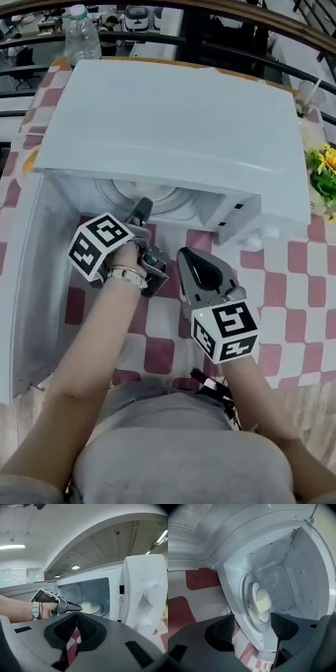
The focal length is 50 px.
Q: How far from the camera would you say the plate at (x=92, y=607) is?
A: Approximately 0.9 feet
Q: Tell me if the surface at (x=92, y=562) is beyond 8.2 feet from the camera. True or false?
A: True
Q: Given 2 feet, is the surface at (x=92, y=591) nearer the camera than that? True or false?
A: True
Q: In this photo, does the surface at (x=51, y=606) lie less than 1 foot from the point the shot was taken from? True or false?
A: True
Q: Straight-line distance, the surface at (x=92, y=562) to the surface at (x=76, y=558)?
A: Approximately 7.0 feet
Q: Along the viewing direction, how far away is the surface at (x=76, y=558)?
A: Approximately 12.3 feet
